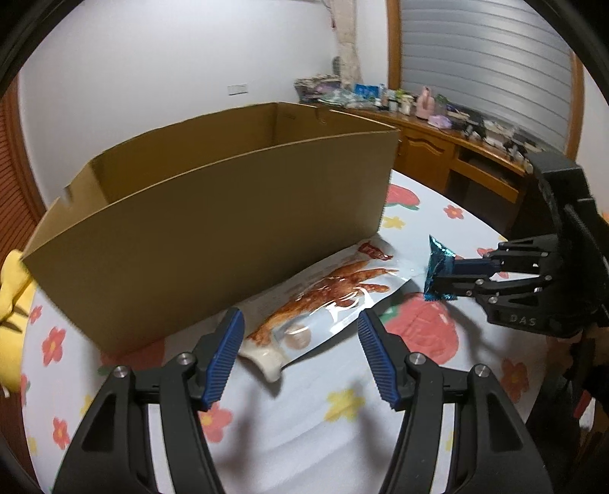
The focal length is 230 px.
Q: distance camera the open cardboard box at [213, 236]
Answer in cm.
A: Looks like 13.4 cm.
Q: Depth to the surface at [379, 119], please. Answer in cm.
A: Depth: 127.4 cm.
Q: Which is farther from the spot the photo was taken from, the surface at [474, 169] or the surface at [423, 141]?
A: the surface at [423, 141]
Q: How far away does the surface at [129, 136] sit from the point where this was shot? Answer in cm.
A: It's roughly 127.9 cm from the lens.
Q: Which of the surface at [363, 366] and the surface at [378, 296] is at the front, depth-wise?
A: The surface at [363, 366] is closest.
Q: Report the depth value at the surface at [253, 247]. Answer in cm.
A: It's roughly 16.0 cm from the lens.
